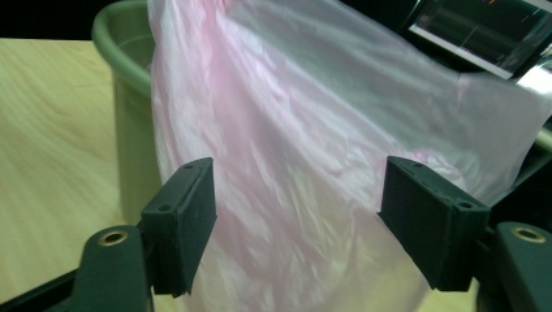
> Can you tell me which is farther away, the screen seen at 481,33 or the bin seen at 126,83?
screen
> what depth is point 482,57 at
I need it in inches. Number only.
60.3
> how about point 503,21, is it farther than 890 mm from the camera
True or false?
True
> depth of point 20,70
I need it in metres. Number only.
0.418
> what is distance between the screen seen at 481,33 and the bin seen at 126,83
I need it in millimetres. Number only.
1894
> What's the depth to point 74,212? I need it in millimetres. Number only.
290
